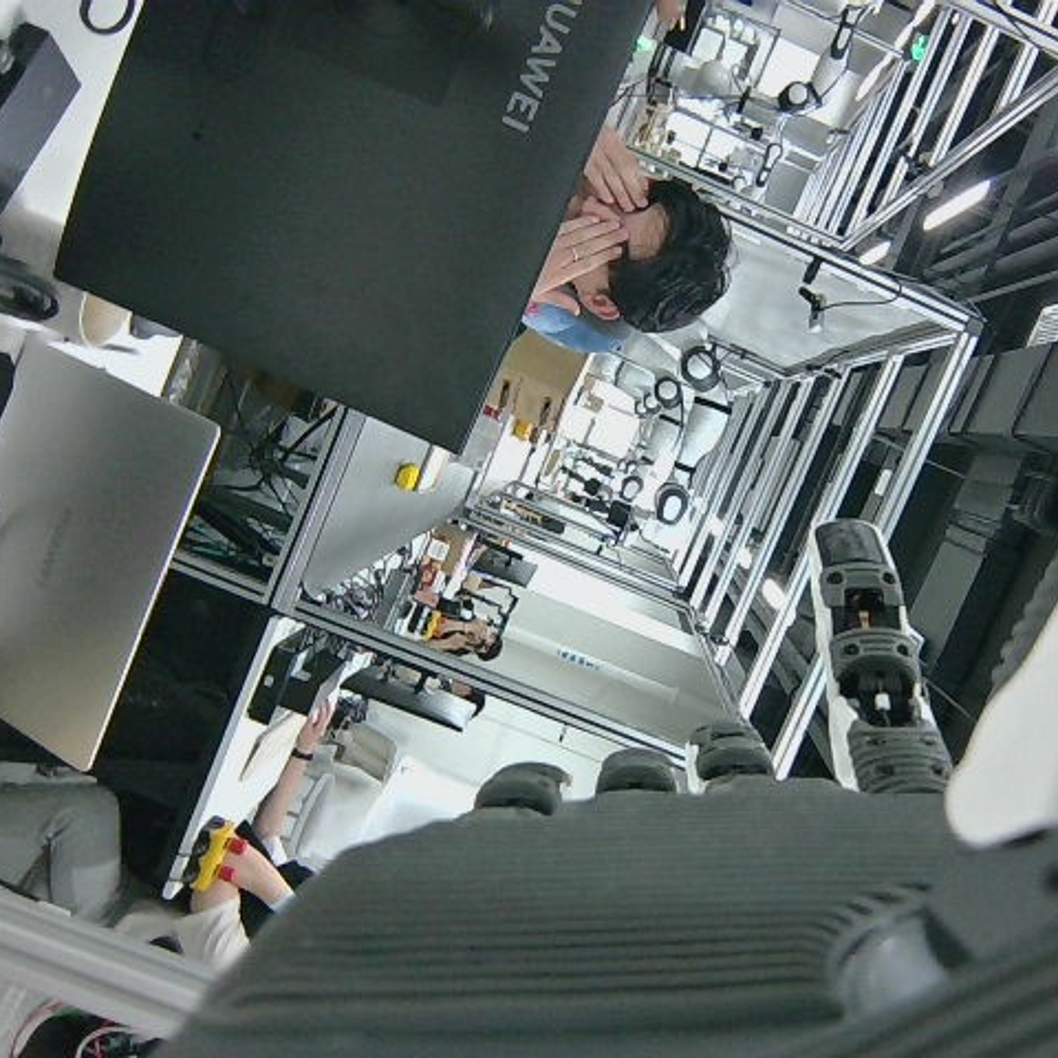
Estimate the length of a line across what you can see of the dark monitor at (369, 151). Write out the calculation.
Actual size ≈ 31.6 cm
Opposite edges: (126, 52), (557, 229)
Size in pixels = √((557 − 126)² + (229 − 52)²) = 466 px
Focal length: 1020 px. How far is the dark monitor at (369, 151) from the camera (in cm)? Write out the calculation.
Depth = focal length × actual size ÷ size in pixels = 1020 × 31.6 ÷ 466 = 69.2 cm
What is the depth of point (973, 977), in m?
0.071
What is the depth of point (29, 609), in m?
0.875
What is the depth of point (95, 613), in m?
0.845
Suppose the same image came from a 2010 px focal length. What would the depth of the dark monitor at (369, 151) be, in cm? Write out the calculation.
Depth = focal length × actual size ÷ size in pixels = 2010 × 31.6 ÷ 466 = 136.3 cm
